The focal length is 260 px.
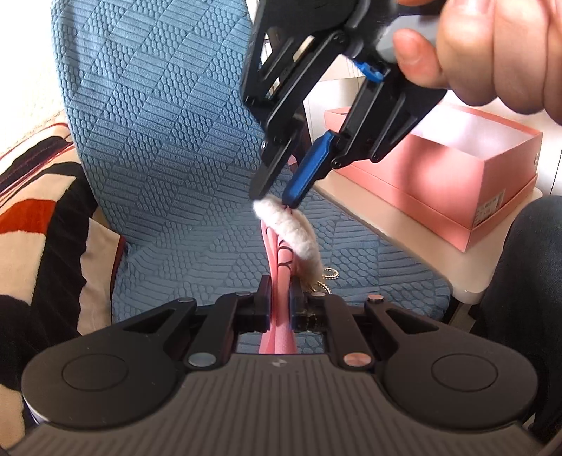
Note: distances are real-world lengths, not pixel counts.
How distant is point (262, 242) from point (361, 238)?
13.9 cm

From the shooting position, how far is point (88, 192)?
1.310 feet

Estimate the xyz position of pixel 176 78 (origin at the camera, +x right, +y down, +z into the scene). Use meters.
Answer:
(-0.175, -0.250, 0.374)

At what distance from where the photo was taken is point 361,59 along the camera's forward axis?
0.11 m

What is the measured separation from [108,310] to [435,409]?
1.331 ft

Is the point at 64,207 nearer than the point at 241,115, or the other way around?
the point at 64,207

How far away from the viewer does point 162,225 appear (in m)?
0.45

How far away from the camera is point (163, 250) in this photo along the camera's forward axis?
0.40 meters

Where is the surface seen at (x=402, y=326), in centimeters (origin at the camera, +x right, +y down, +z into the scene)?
(4.2, 3.4, 7.9)

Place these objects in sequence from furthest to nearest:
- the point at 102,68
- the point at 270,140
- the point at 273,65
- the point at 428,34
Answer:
the point at 102,68, the point at 270,140, the point at 273,65, the point at 428,34

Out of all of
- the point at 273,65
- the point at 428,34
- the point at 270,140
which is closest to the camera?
the point at 428,34

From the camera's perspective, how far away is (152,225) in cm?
44.1

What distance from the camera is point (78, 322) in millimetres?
239

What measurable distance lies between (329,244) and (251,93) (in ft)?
0.83

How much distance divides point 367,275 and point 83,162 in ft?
1.53

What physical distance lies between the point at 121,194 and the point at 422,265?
1.563ft

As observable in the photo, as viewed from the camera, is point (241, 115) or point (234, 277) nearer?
point (234, 277)

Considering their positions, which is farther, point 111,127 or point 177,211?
point 177,211

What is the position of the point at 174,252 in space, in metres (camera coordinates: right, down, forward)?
(-0.167, 0.042, 0.396)

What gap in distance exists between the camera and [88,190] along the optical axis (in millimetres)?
401

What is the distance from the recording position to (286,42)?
112 mm

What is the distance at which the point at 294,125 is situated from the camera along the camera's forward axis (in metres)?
0.15

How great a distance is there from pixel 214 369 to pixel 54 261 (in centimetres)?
31.7
